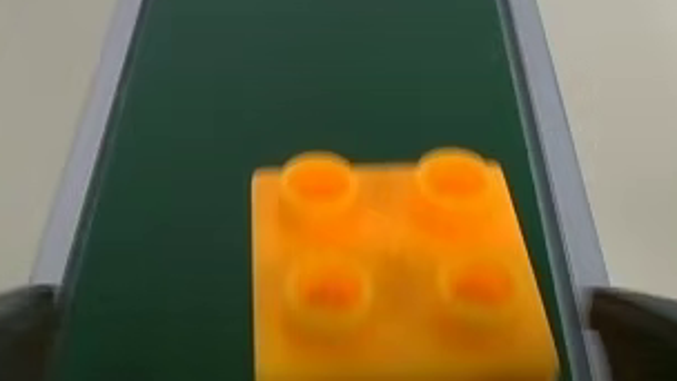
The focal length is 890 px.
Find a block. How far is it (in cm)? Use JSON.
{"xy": [395, 348], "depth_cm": 8.6}
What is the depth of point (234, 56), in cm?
17.3
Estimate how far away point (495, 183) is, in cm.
9.8
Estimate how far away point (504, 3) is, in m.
0.18
